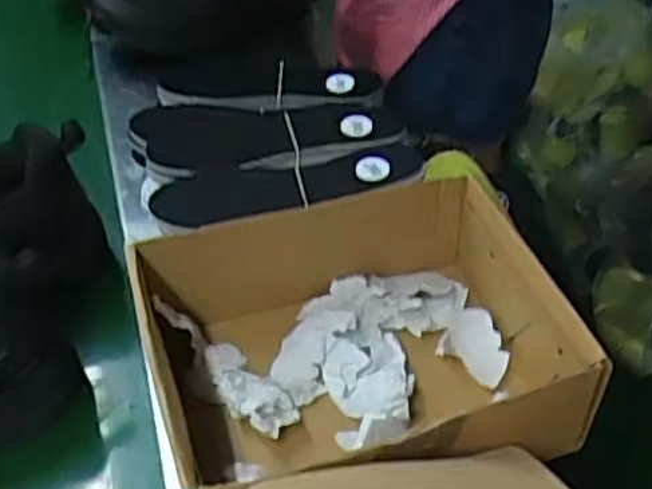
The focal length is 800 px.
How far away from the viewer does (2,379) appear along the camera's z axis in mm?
584

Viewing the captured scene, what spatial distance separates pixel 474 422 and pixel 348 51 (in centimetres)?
74.7

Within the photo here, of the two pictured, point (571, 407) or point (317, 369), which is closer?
point (571, 407)

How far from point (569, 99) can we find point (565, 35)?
14.7 cm

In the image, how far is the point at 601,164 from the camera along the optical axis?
164.5cm

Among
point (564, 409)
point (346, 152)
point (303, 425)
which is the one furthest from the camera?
point (346, 152)

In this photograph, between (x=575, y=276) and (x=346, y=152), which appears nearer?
(x=346, y=152)

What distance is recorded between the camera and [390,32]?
1048 millimetres

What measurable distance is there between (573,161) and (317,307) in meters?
1.179

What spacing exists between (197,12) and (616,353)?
0.896 m

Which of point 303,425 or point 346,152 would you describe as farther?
point 346,152

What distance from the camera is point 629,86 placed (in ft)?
5.497

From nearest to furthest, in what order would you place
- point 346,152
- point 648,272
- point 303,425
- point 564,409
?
point 564,409 → point 303,425 → point 346,152 → point 648,272

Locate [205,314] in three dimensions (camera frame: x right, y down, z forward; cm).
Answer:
(-9.0, 5.5, 63.7)

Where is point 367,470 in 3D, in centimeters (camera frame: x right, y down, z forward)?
(2.2, 12.2, 42.5)

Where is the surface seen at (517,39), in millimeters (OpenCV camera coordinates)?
(265, -282, 1111)

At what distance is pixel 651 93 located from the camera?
1678mm

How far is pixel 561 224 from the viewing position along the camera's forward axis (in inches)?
64.08

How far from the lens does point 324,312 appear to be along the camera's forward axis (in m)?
0.630

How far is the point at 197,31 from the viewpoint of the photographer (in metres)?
0.934

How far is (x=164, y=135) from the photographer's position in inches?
28.88

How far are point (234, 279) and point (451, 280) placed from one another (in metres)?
0.177

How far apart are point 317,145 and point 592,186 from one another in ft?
3.635
